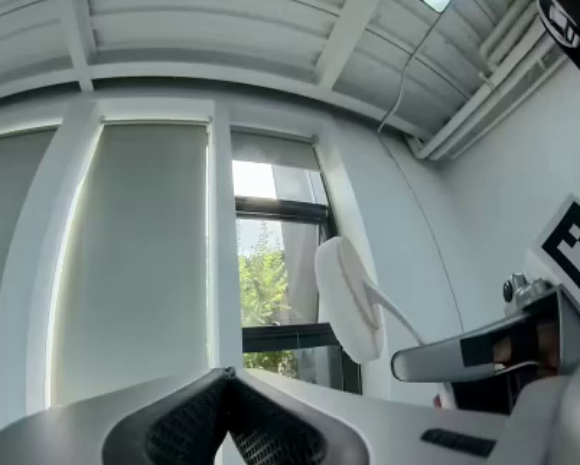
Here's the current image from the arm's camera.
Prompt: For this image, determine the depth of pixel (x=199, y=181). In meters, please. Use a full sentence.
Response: From the viewpoint of this photo, pixel (x=199, y=181) is 1.309 meters away.

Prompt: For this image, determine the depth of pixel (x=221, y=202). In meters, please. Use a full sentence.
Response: From the viewpoint of this photo, pixel (x=221, y=202) is 1.070 meters away.

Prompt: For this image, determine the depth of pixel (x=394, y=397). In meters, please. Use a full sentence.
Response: From the viewpoint of this photo, pixel (x=394, y=397) is 1.013 meters away.

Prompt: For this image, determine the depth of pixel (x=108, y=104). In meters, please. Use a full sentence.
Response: From the viewpoint of this photo, pixel (x=108, y=104) is 1.123 meters away.

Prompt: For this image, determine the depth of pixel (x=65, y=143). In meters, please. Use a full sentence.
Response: From the viewpoint of this photo, pixel (x=65, y=143) is 0.844 meters away.

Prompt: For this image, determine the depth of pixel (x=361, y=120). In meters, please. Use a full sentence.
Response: From the viewpoint of this photo, pixel (x=361, y=120) is 2.184 meters away.

